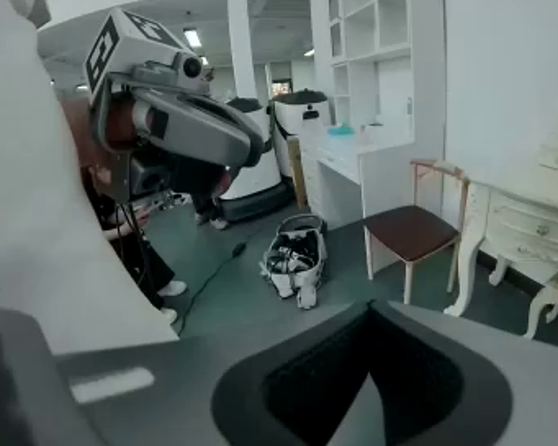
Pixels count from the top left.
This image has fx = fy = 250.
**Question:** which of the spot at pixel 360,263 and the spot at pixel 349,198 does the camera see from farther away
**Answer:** spot at pixel 349,198

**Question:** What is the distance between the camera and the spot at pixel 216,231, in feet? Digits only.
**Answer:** 7.8

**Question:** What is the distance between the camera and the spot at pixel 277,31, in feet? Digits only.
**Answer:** 12.1

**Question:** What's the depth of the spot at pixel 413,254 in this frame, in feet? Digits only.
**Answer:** 3.1

